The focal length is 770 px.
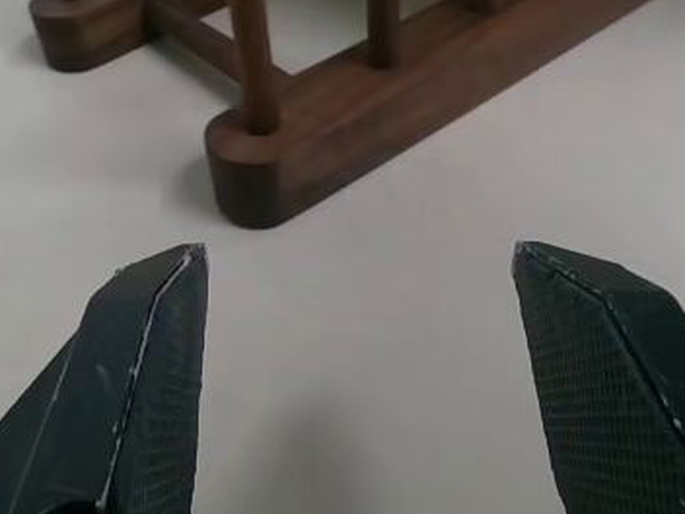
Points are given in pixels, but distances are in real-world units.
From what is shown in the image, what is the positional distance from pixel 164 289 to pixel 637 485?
0.050 meters

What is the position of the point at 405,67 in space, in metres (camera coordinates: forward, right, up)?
(0.189, 0.015, 0.047)

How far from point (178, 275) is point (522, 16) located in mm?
151

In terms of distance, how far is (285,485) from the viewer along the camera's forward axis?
0.127 metres

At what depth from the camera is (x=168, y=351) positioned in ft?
0.265

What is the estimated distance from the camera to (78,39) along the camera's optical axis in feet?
0.723

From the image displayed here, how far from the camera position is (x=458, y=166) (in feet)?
0.634

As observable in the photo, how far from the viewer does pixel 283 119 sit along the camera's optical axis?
6.90 inches

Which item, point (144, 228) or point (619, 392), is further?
point (144, 228)

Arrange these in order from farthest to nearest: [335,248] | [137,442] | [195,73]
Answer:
[195,73], [335,248], [137,442]

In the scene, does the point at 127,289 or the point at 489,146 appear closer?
the point at 127,289

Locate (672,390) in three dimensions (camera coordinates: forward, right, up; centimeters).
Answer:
(7.0, 2.9, -1.2)

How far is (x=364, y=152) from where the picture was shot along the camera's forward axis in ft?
0.612

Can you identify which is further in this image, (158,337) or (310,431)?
(310,431)

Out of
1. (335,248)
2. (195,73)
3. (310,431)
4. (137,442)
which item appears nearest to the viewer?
(137,442)

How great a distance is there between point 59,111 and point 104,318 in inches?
6.20

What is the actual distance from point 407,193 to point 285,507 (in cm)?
8.7

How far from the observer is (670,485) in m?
0.068

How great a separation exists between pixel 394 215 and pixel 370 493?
0.074 meters

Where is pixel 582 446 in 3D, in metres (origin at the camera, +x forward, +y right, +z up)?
(0.086, 0.026, -0.020)

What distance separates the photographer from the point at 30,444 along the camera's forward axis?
6.5cm

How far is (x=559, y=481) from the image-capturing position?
9.5cm

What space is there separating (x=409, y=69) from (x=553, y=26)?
0.053 meters
